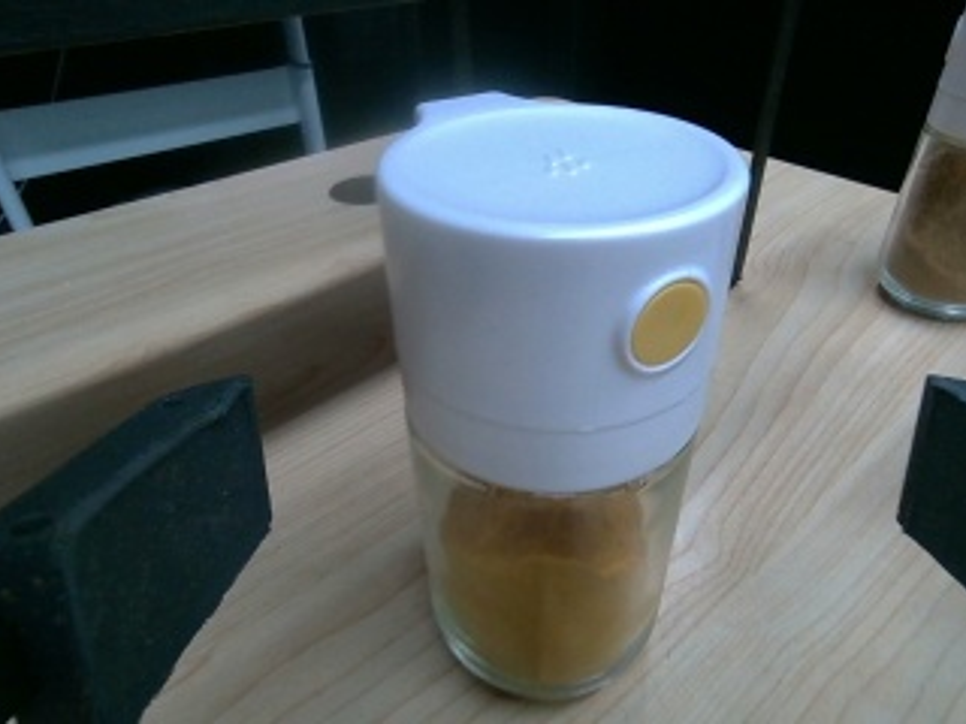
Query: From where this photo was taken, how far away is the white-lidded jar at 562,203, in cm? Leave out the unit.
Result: 9.5
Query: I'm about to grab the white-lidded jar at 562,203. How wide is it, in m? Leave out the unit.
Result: 0.055
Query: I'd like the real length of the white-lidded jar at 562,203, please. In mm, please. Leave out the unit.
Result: 132
